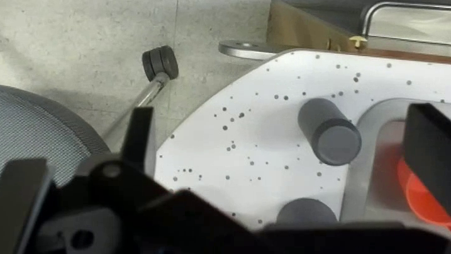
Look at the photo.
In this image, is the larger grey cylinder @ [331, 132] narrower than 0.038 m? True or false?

True.

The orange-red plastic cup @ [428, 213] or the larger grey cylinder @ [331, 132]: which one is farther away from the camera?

The orange-red plastic cup.

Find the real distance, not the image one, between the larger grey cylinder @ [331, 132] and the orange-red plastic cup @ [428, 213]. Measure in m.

0.146 m.

